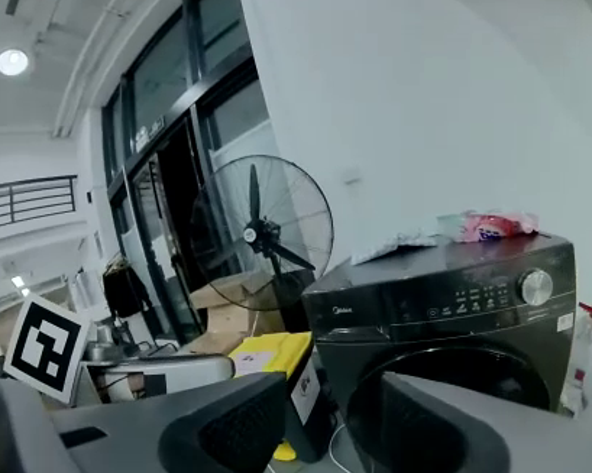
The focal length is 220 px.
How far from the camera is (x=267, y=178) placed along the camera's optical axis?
42.49 inches

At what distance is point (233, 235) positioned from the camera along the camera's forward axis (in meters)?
1.21

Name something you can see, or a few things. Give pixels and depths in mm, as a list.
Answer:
- machine (447,305): 317 mm

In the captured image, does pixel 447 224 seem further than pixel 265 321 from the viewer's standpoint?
No

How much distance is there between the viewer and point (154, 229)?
8.782ft

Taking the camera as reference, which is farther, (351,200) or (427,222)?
(351,200)

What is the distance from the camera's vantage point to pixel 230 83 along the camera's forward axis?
6.013 feet

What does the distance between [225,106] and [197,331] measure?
2.51 meters

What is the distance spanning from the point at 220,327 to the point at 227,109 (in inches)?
74.43

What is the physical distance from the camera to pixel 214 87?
186.8cm

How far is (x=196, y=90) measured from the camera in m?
1.96

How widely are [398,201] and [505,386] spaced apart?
0.92 m

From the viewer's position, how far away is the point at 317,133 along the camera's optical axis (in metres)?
1.19

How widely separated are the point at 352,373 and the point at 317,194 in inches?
29.75

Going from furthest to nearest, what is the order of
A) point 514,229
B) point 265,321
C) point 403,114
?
1. point 265,321
2. point 403,114
3. point 514,229

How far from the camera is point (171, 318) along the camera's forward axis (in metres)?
2.75

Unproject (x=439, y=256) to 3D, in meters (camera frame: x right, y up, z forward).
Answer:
(0.312, -0.038, 0.414)

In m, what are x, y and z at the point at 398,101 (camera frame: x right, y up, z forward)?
(0.487, 0.697, 0.960)
